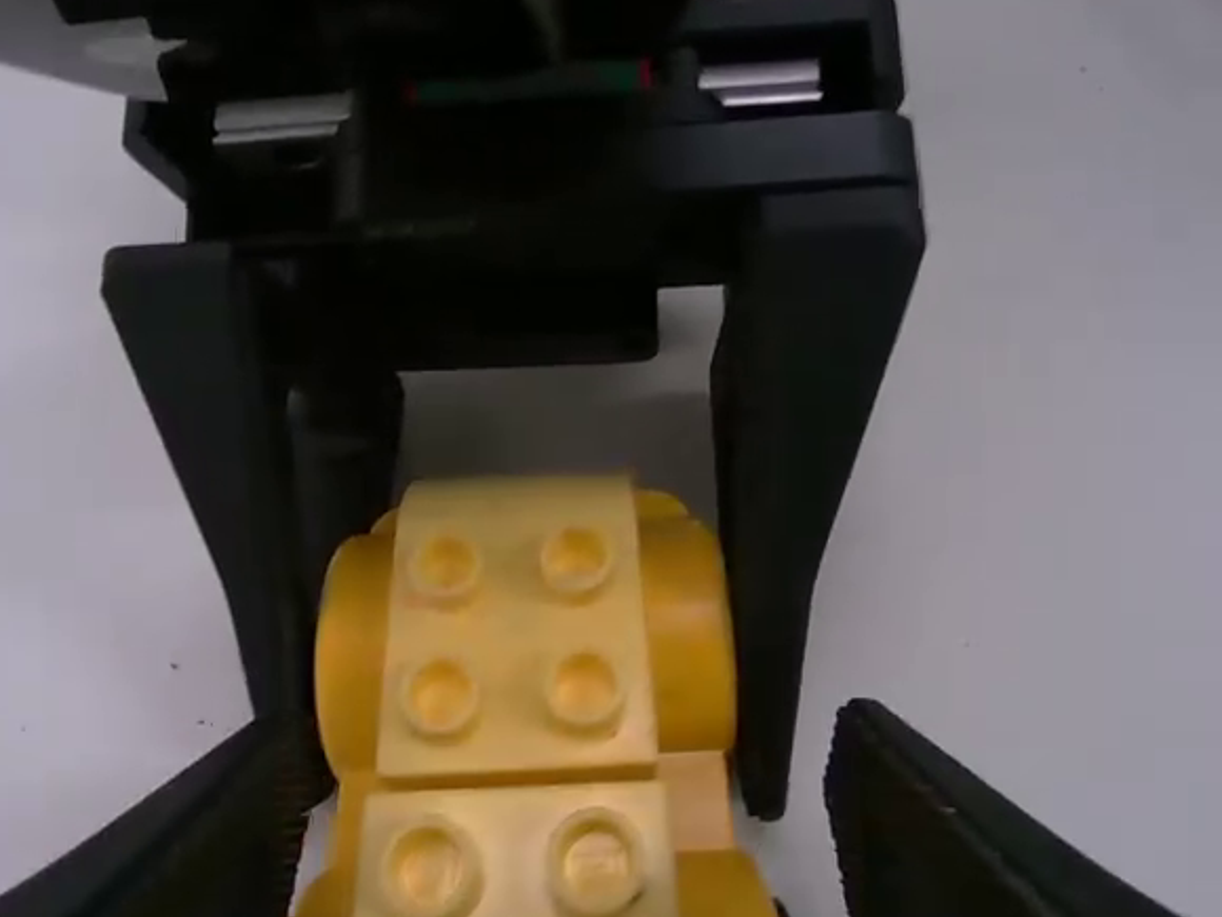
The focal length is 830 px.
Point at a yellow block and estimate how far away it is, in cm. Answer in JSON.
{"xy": [527, 867], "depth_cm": 8.5}
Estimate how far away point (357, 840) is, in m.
0.098
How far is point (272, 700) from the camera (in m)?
0.114
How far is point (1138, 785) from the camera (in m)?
0.123
